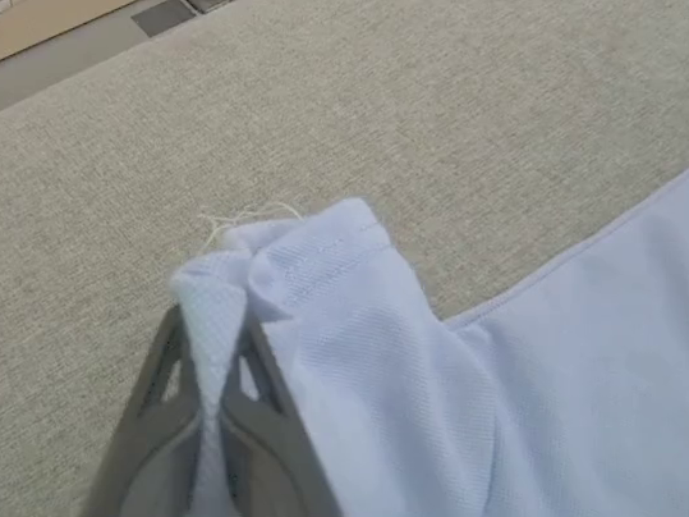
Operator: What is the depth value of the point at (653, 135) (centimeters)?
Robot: Its depth is about 26 centimeters.
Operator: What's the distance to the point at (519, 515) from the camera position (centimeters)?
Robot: Somewhere near 17 centimeters.
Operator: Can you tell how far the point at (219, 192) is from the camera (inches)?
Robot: I'd estimate 8 inches.
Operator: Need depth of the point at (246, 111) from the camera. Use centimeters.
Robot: It's roughly 24 centimeters from the lens.
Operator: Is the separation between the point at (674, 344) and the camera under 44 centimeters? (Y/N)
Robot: Y.
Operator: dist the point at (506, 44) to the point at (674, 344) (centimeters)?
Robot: They're about 14 centimeters apart.
